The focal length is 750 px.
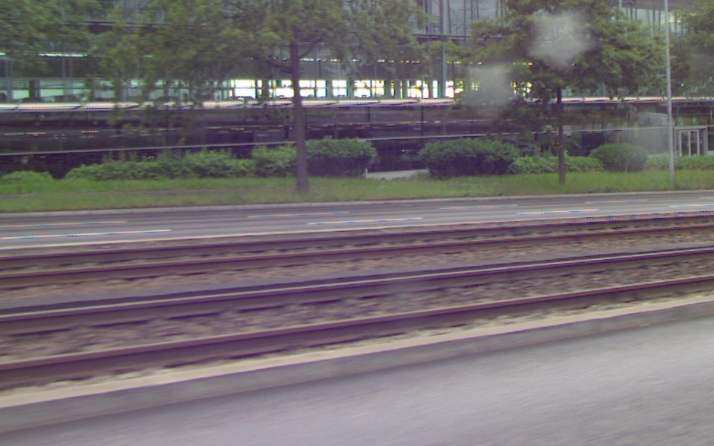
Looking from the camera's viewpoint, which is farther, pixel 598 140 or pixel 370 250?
pixel 598 140

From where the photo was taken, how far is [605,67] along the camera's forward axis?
2848cm

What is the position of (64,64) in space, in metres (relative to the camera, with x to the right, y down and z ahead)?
(-13.23, -6.89, 33.16)

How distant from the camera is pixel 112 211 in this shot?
62.2 ft

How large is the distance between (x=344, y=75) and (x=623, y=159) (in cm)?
2342

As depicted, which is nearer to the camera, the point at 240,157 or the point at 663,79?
the point at 240,157

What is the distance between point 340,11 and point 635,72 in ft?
42.5

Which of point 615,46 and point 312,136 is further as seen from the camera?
point 312,136

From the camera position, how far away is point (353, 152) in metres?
32.6

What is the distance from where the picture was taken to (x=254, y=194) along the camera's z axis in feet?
74.8

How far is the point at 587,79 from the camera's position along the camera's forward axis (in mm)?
27572

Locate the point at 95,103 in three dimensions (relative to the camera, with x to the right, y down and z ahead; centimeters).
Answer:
(-1216, -530, 3423)

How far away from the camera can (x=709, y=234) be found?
12.5m

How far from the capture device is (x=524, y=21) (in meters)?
27.7

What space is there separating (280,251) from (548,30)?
23225mm

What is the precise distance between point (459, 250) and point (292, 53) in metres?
15.0

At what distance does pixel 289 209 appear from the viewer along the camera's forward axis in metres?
19.1

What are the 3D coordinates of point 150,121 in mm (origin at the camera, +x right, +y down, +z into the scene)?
(-6646, -3141, 23853)

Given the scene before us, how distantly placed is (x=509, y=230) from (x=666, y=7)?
27289mm

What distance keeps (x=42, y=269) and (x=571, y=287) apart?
560 cm

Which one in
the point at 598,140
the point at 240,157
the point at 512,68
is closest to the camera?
the point at 512,68

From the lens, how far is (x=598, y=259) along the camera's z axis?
385 inches

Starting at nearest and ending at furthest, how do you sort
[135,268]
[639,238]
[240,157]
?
[135,268], [639,238], [240,157]
